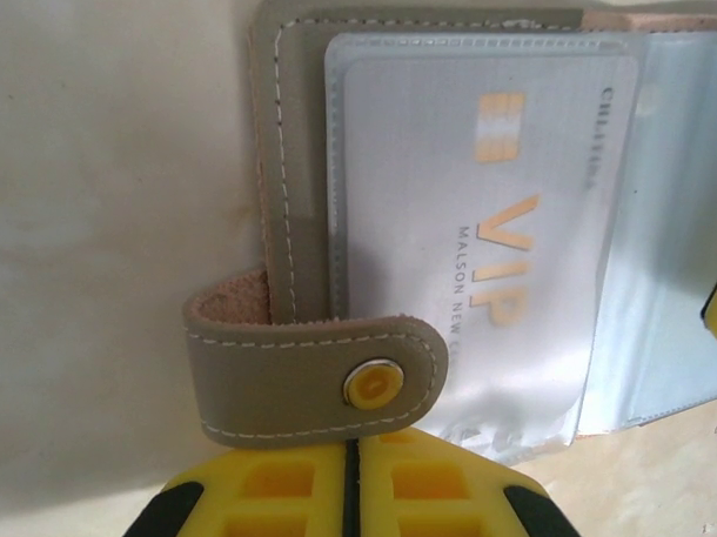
Operator: I need to know: is the spot at pixel 679,293 nearer the camera than the whitish card at 487,216 is? Reply YES or NO.
Robot: NO
Operator: Distance of the spot at pixel 612,487 from the lens? I need it in millimeters. No need to be exact.
Robot: 147
Operator: From the camera, how far is the spot at pixel 322,71? I need it in millimeters. No need to be exact.
Robot: 69
Operator: I want to know how far the spot at pixel 327,451 is from the camera. I need it in millimeters. No need to be exact.
Robot: 73
Operator: Pick the farther one: the spot at pixel 468,235 or the spot at pixel 215,326.
Robot: spot at pixel 468,235
